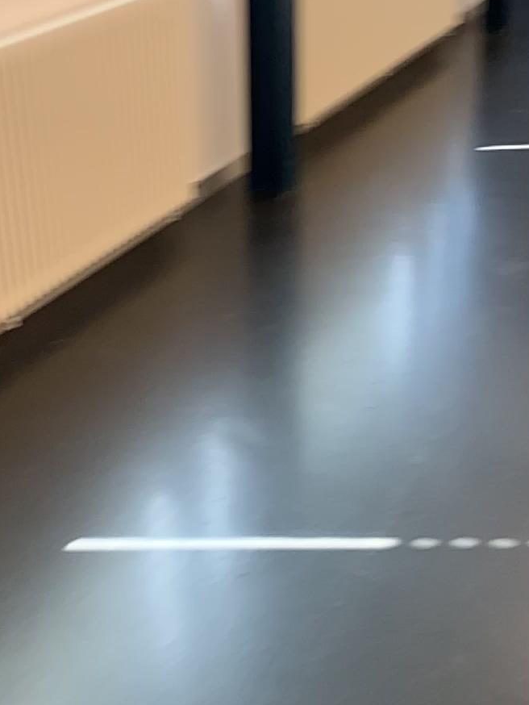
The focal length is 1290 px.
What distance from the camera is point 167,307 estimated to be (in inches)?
154

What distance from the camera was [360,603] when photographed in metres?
2.54

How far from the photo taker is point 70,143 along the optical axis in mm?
3880

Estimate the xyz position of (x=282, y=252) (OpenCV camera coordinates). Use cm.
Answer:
(6, -33, 435)

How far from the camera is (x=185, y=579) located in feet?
8.60

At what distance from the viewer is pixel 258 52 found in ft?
15.8

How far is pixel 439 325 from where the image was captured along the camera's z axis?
3.77 m

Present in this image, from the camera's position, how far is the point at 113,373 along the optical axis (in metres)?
3.51

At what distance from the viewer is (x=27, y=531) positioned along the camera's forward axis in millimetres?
2799

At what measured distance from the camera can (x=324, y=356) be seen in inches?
142
